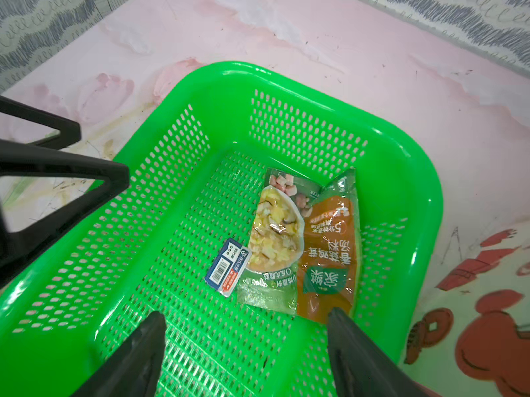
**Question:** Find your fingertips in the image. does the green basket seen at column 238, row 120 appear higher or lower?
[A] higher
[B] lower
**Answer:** A

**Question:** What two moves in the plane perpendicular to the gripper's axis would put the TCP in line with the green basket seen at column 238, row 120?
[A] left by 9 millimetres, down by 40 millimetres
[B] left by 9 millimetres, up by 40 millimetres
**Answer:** B

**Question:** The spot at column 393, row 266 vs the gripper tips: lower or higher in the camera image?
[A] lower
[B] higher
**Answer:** B

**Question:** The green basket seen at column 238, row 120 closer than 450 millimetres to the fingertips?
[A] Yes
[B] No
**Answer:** A

